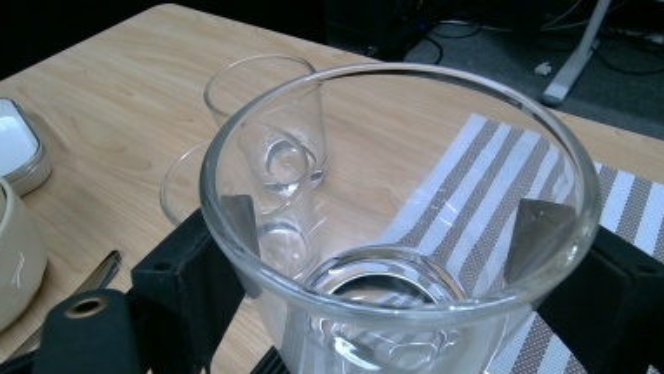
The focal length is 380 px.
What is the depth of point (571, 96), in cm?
134.2
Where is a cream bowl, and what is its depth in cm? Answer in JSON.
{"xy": [16, 247], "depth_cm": 21.7}
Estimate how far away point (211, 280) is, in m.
0.073
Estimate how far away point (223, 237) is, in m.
0.063
